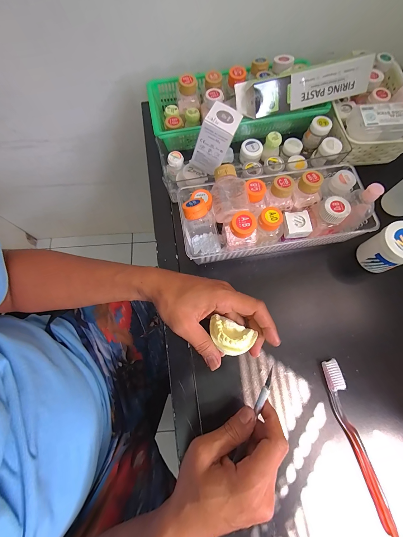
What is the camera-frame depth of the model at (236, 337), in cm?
27.5
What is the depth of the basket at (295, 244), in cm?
32.5
